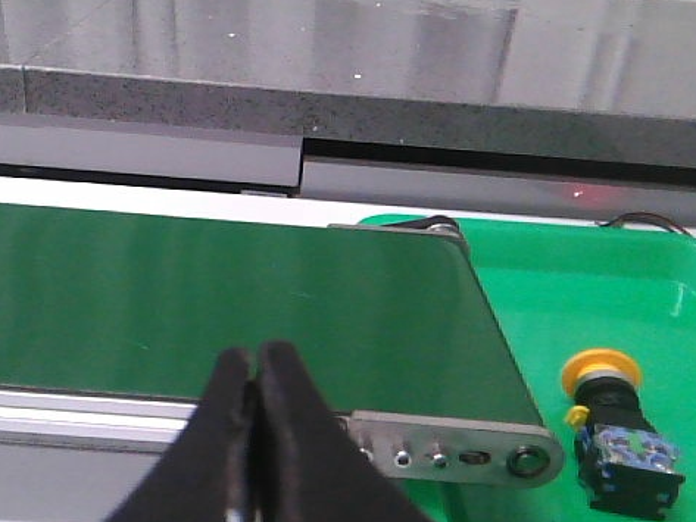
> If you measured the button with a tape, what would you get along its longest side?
Approx. 8.3 centimeters.
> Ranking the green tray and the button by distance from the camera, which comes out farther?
The green tray.
